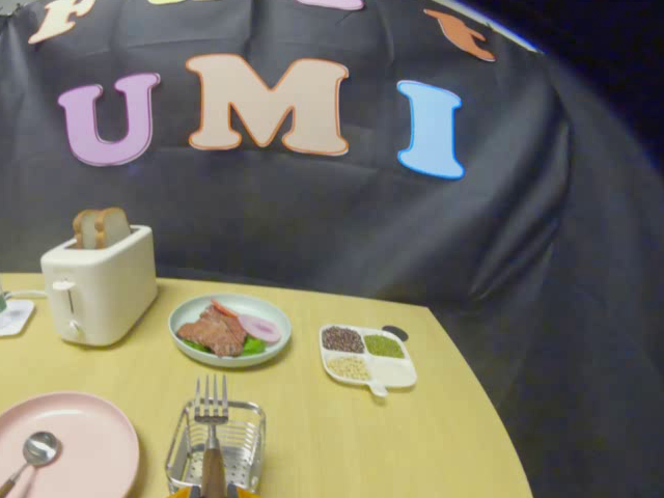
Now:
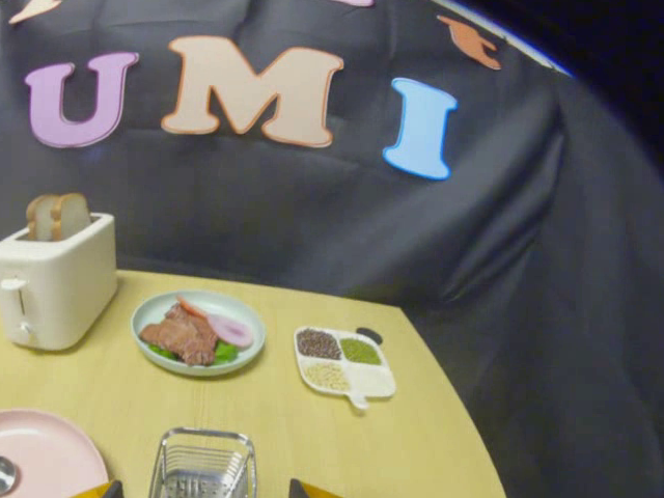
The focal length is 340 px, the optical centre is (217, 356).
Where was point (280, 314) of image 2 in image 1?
[308, 314]
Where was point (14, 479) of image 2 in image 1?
[55, 452]
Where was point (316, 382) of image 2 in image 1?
[338, 373]
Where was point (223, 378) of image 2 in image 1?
[251, 369]
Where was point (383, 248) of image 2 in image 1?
[406, 249]
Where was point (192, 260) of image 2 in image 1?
[228, 268]
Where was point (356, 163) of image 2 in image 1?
[373, 168]
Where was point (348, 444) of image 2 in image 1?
[366, 429]
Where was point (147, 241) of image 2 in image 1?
[184, 251]
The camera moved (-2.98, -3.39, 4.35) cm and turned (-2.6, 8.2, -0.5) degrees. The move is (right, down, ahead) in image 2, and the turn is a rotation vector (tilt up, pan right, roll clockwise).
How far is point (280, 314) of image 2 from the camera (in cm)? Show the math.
Match in image 1: (308, 314)
Lens distortion: too large to triangulate
Estimated depth ≈ 61.6 cm
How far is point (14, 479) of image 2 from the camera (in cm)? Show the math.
Match in image 1: (55, 452)
Lens distortion: too large to triangulate
Estimated depth ≈ 27.6 cm
